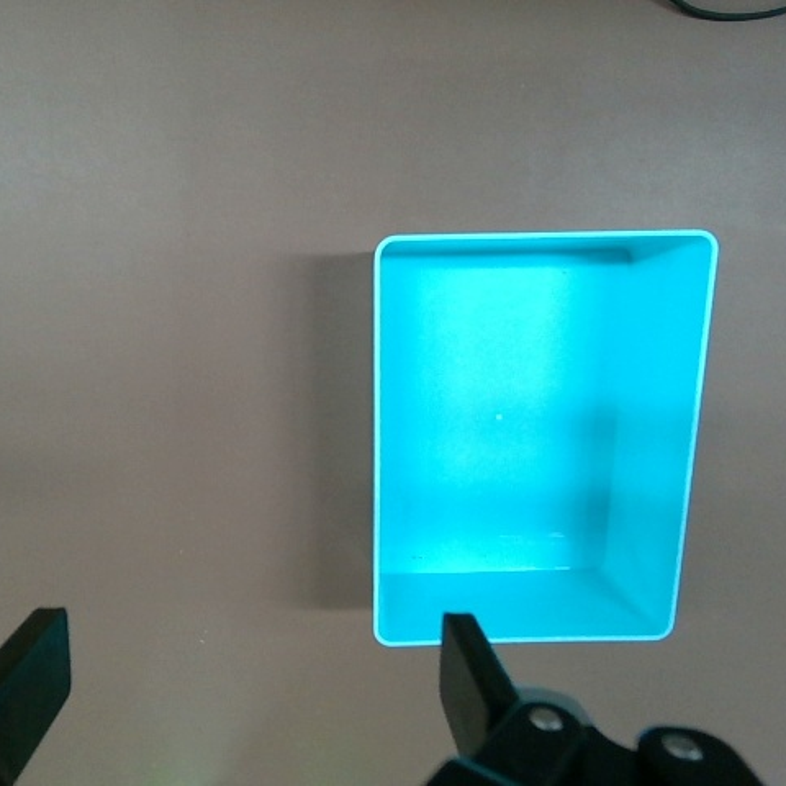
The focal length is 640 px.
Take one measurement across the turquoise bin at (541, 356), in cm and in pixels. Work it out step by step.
Real span ≈ 25.0 cm
Edge pixels: (375, 438), (695, 438)
Apparent span = 695 − 375 = 320 px
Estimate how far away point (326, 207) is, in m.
0.534
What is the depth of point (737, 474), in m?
0.581
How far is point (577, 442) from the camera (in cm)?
57.3
